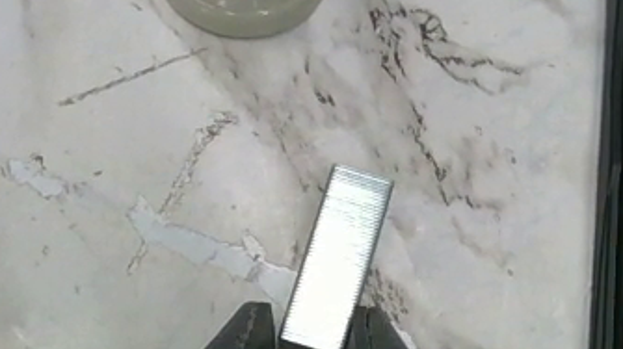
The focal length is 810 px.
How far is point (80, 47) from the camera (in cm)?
16.9
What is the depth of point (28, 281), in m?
0.153
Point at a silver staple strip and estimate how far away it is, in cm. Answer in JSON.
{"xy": [354, 206], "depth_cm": 16.2}
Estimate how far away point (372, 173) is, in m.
0.164
